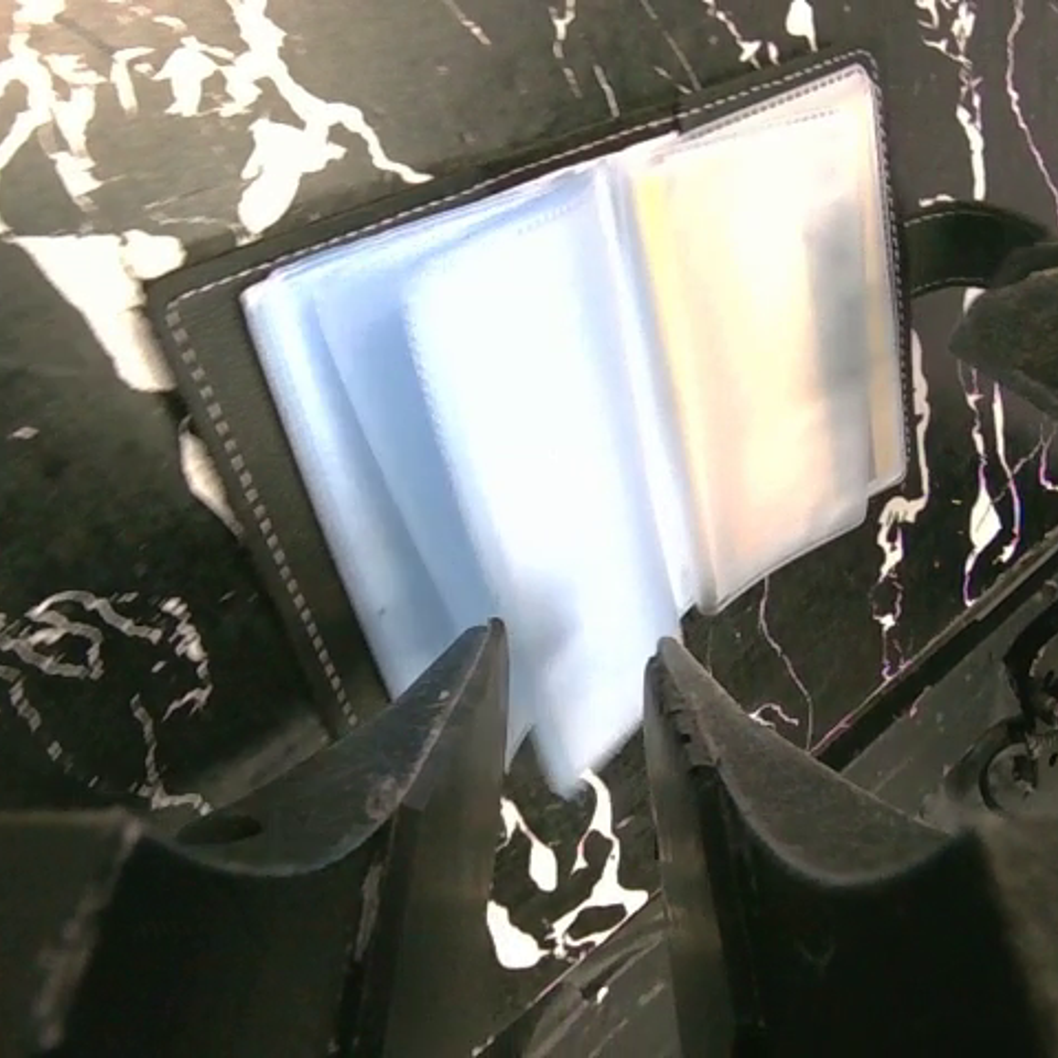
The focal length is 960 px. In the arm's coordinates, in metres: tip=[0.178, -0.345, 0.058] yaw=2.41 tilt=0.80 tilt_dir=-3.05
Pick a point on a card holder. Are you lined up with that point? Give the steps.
Card holder: pixel (578, 353)
Where the gripper would land if it went straight down: (484, 599)
Offset right in the image ≈ 0.023 m
Offset up in the image ≈ 0.041 m
Image right, in the arm's axes = (cos(yaw), sin(yaw)) = (cos(2.41), sin(2.41)) = (-0.744, 0.668)
Image up, in the arm's axes = (-sin(yaw), cos(yaw)) = (-0.668, -0.744)
Move = offset right · image right + offset up · image up = 0.023 · (-0.744, 0.668) + 0.041 · (-0.668, -0.744) = (-0.044, -0.015) m
New position = tip + move = (0.178, -0.345) + (-0.044, -0.015) = (0.134, -0.360) m
Length of the move = √((-0.044)² + (-0.015)²) = 0.046 m
Lined up (within 0.02 m)? 0.046 ≥ 0.02, so no
